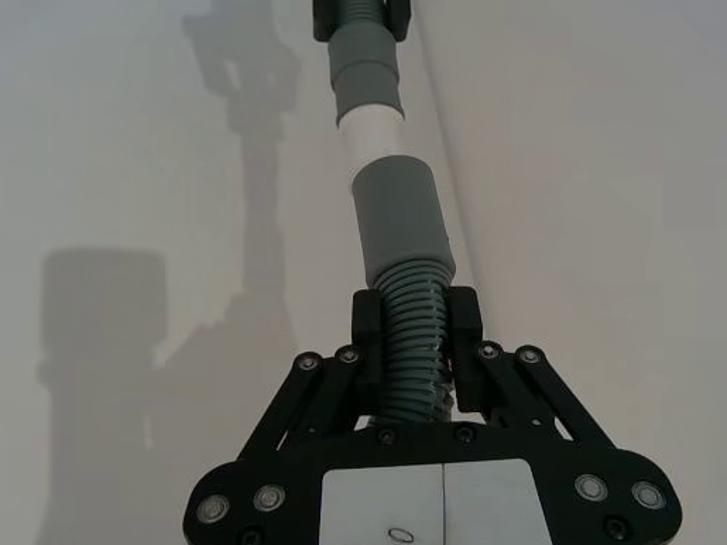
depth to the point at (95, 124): 0.31 meters.
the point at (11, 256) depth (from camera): 0.26 meters.
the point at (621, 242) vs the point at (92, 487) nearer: The point at (92, 487).
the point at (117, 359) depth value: 0.27 meters.
